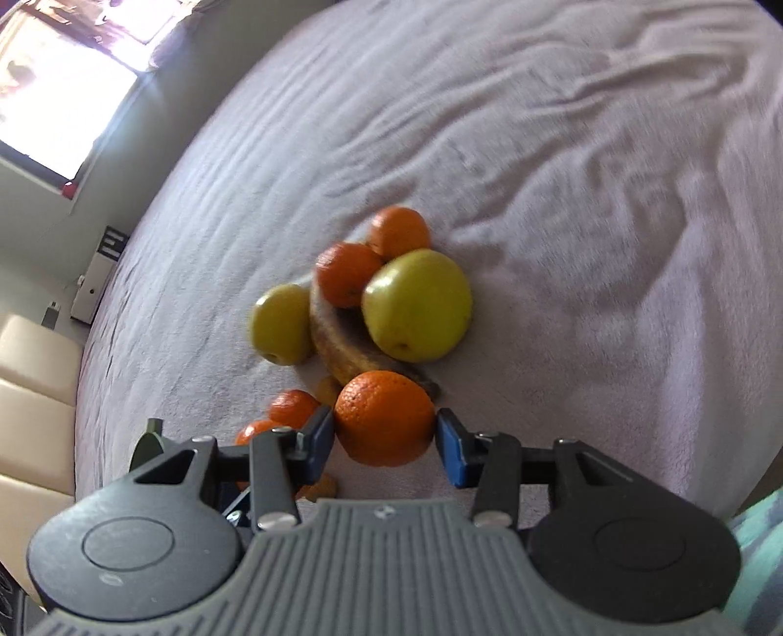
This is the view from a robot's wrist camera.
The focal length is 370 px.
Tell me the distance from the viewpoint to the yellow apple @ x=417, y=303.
approximately 7.8 inches
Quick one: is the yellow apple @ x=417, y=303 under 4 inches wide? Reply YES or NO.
YES
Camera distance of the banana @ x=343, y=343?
approximately 9.8 inches
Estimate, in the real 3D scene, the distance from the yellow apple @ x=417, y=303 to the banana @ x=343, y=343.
approximately 2.8 inches
